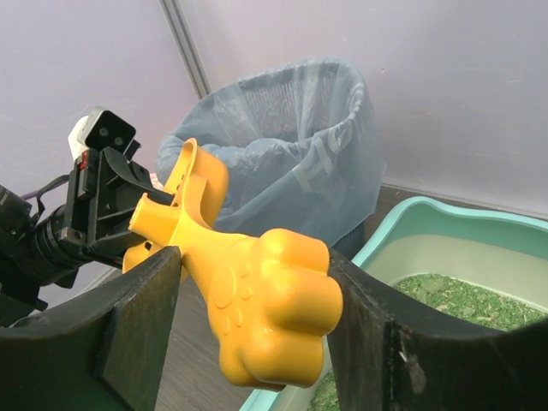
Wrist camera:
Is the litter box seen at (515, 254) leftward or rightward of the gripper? Right
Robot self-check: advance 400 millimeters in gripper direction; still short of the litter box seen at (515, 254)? No
